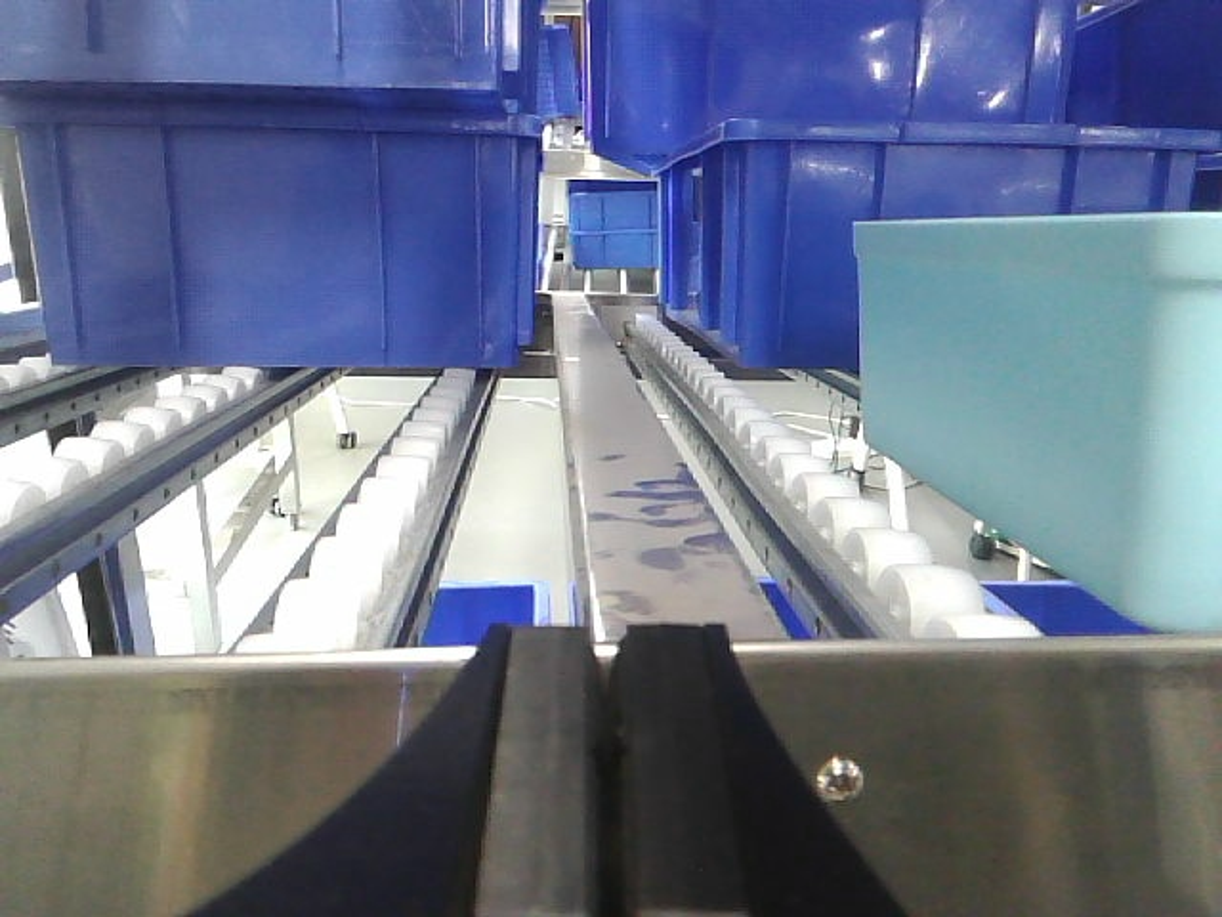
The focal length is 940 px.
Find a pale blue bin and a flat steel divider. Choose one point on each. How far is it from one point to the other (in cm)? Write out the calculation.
Pale blue bin: at (1053, 421), depth ≈ 29.3 cm
Flat steel divider: at (629, 476), depth ≈ 36.3 cm
Difference across the image ≈ 13.0 cm
Depth difference = 36.3 - 29.3 = 7.0 cm
Distance = √(difference across the image² + depth difference²) = √(13.0² + 7.0²) = 14.8 cm
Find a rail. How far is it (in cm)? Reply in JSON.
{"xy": [231, 765], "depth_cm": 17.7}
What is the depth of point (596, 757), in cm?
9.1
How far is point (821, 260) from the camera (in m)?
0.651
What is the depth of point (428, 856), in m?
0.069
